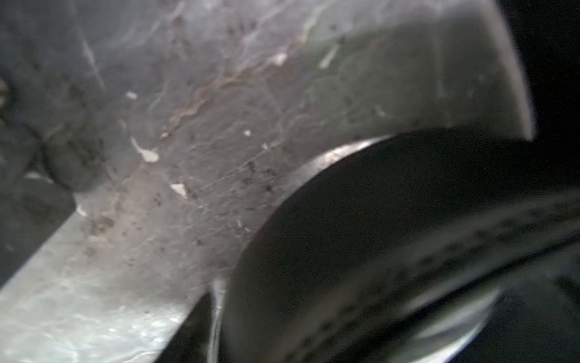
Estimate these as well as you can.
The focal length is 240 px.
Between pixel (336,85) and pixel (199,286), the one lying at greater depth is pixel (199,286).
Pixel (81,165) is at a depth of 0.06 meters.
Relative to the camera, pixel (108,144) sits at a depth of 0.06 meters.
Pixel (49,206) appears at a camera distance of 0.06 meters.
